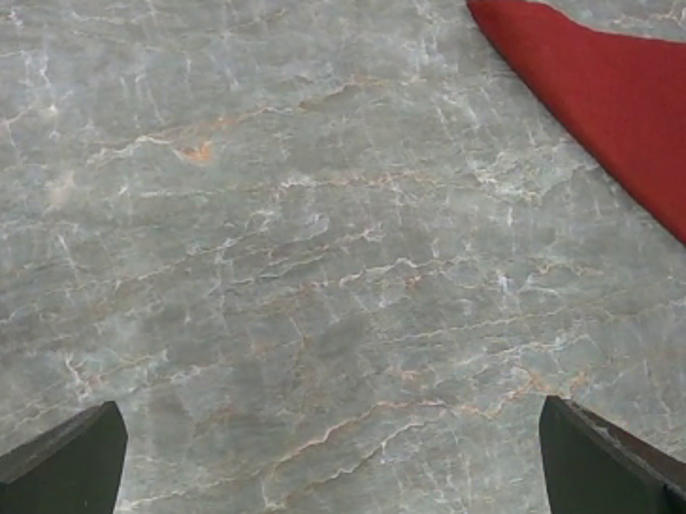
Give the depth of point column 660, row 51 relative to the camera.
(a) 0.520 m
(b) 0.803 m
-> (a)
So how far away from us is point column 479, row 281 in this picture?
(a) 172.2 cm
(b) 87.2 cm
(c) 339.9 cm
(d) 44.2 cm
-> (d)
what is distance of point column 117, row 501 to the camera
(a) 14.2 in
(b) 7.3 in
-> (a)
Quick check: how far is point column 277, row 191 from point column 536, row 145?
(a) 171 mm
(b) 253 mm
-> (a)
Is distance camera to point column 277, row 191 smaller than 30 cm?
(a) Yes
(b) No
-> (b)
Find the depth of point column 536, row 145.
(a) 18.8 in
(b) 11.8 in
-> (a)
